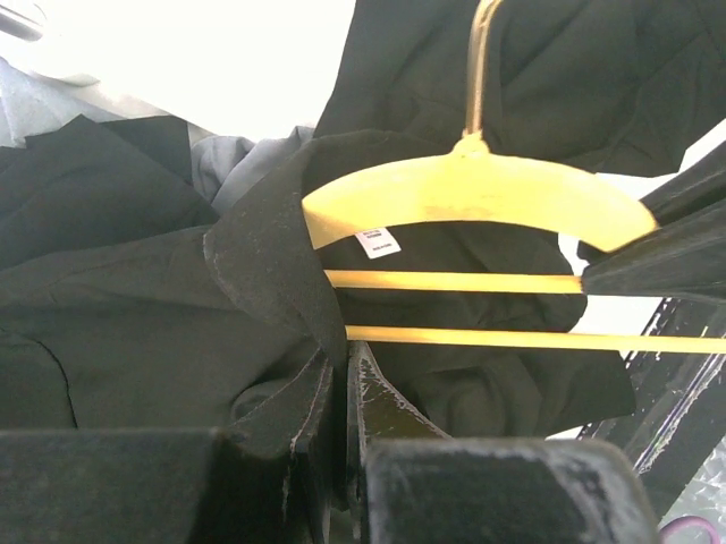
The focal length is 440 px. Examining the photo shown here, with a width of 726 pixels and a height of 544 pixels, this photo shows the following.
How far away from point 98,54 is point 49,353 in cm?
20.6

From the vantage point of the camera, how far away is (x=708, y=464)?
39.3 centimetres

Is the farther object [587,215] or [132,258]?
[132,258]

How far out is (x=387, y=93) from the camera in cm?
29.9

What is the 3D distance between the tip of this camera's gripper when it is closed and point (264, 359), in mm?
149

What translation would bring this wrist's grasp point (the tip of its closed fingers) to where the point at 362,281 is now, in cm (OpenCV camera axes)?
(0.6, -2.3, 0.7)

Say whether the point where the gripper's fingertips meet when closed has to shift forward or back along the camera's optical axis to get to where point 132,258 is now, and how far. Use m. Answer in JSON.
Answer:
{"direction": "forward", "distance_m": 0.110}

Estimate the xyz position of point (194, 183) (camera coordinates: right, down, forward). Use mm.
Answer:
(-126, -67, 318)

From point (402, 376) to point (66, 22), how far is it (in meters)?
0.33

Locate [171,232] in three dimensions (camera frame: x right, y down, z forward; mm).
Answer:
(-118, -26, 263)

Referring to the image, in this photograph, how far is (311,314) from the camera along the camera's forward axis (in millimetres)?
126

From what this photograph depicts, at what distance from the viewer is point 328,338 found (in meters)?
0.12

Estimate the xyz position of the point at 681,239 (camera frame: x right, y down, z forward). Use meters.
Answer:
(0.084, -0.010, 0.117)

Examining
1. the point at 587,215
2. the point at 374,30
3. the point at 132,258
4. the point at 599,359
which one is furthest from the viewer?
the point at 599,359

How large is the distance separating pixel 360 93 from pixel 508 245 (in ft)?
0.47

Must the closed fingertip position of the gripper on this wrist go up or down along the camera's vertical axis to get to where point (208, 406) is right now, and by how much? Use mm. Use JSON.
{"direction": "down", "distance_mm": 61}

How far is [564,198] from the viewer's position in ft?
0.37

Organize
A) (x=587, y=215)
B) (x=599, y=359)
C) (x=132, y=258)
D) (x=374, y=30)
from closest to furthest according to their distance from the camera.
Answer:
(x=587, y=215)
(x=132, y=258)
(x=374, y=30)
(x=599, y=359)

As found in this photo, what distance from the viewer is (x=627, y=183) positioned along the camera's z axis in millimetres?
337

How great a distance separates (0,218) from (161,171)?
11.4cm

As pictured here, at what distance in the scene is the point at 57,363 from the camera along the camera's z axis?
0.910 feet

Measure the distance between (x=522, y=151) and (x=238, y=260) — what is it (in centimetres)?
26.0

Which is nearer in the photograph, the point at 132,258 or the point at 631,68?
the point at 132,258

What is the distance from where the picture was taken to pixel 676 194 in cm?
12.0

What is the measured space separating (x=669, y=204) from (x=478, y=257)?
0.561 ft

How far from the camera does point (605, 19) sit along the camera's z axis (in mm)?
285

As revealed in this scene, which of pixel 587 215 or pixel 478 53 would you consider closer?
pixel 587 215
